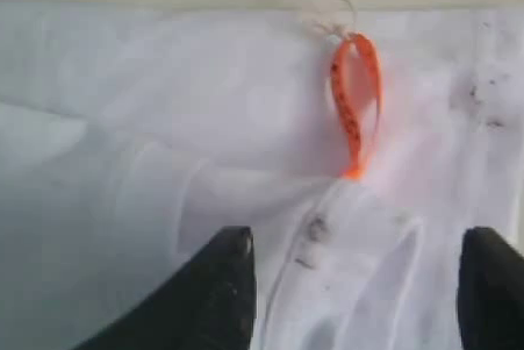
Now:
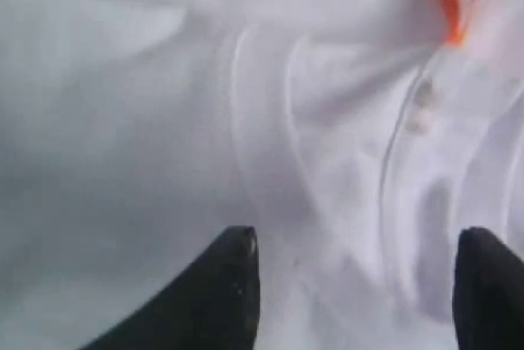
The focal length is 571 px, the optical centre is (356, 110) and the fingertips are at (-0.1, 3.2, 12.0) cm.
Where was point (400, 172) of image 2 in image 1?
[286, 308]
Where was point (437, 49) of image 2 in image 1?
[334, 182]
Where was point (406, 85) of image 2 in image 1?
[299, 216]
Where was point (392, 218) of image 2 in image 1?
out of view
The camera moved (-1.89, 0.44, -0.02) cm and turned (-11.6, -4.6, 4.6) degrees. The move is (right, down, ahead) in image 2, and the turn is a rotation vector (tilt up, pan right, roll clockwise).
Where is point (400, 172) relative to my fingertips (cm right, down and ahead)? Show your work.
Match in image 1: (286, 308)
Lens distortion: small
Without the rotation = (286, 308) rotated by (11.6, 4.6, -4.6) degrees = (345, 188)
Shift in x = 345 - 400 = -55 px
Pixels from centre = 345 - 356 = -11 px
Depth = (focal length * move right - pixels from centre * move ahead) / shift = (571 * (-1.89) - (-11) * (-0.02)) / (-55) = (-1079.19 - 0.22) / (-55) = -1079.41 / (-55) = 19.6 cm
Right of the camera = (x - centre x) * depth / focal length = (400 - 356) * 19.6 / 571 = 1.5 cm
Down from the camera = (y - centre y) * depth / focal length = (172 - 110) * 19.6 / 571 = 2.1 cm
From the fingertips = (right, down, depth) - fingertips = (1.5, 2.1, 19.6) - (-0.1, 3.2, 12.0) = (1.6, -1.1, 7.6) cm
Would closing now pinch that exact spot? no
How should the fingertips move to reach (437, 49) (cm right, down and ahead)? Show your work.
Match in image 1: (334, 182)
Lens distortion: small
Without the rotation = (334, 182) rotated by (11.6, 4.6, -4.6) degrees = (381, 66)
Shift in x = 381 - 437 = -56 px
Pixels from centre = 381 - 356 = 25 px
Depth = (focal length * move right - pixels from centre * move ahead) / shift = (571 * (-1.89) - 25 * (-0.02)) / (-56) = (-1079.19 - (-0.5)) / (-56) = -1078.69 / (-56) = 19.3 cm
Right of the camera = (x - centre x) * depth / focal length = (437 - 356) * 19.3 / 571 = 2.7 cm
Down from the camera = (y - centre y) * depth / focal length = (49 - 110) * 19.3 / 571 = -2.1 cm
From the fingertips = (right, down, depth) - fingertips = (2.7, -2.1, 19.3) - (-0.1, 3.2, 12.0) = (2.8, -5.3, 7.3) cm
Would closing now pinch that exact spot? no
